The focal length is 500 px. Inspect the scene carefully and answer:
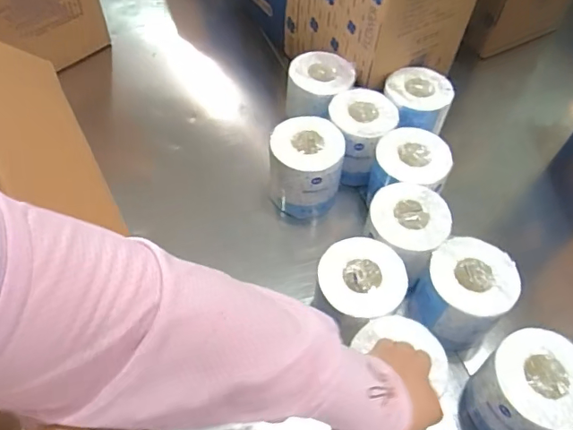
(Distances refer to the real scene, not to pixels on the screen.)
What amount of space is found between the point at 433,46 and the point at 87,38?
0.611 meters

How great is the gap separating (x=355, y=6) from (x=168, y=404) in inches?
24.57

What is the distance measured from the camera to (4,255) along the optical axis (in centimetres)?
21.3

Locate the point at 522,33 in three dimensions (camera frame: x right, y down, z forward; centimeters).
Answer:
(45.0, -34.6, 96.3)

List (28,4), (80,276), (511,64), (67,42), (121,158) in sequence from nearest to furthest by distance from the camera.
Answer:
(80,276) < (28,4) < (67,42) < (511,64) < (121,158)

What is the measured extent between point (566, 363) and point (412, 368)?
6.72 inches

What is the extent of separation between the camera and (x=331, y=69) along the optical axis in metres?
0.778

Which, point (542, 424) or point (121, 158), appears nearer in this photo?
point (542, 424)

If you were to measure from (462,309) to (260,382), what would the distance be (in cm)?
32.0

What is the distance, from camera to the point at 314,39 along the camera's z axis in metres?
0.840

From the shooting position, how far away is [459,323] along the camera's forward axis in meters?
0.573

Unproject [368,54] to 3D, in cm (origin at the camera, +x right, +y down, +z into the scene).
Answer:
(12.0, -23.5, 73.7)

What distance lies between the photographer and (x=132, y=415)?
10.83 inches

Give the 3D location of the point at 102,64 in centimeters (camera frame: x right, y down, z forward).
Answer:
(-35.9, -29.3, 98.4)

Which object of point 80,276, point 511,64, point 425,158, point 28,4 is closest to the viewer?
point 80,276

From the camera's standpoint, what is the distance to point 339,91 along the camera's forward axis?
75.0 cm

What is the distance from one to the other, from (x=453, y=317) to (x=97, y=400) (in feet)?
1.360

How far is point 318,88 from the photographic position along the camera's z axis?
0.760 meters

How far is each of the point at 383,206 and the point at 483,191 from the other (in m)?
0.416

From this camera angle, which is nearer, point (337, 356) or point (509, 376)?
point (337, 356)

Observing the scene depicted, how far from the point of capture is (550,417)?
1.569ft

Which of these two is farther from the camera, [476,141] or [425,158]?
[476,141]

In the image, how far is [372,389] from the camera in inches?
14.36
